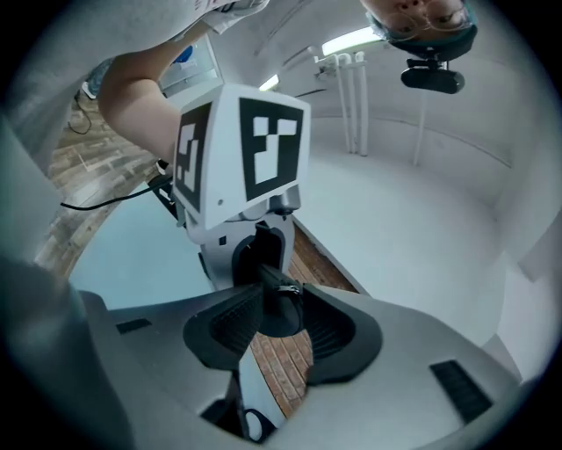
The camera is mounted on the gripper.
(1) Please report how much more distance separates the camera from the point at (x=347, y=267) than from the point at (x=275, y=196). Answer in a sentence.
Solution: The point at (x=347, y=267) is farther from the camera than the point at (x=275, y=196) by 560 mm.
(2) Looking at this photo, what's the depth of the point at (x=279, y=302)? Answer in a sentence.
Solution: The point at (x=279, y=302) appears at a camera distance of 117 mm.
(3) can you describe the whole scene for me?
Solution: it's a fisheye view from a gripper with black ribbed fingers, facing another device that has a white box with black and white square markers on it. a person's arm reaches in from the upper left, and part of a face with glasses and headgear shows at the top. there are pale surfaces, a wood-look floor and bright ceiling lights around them.
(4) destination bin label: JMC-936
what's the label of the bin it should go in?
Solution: it should go in the bin labelled JMC-936.
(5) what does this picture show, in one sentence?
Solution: a wide fisheye view from a gripper in a bright room, with a person nearby and a marker-covered device in front of it.
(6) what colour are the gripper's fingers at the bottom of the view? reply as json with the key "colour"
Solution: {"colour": "black"}
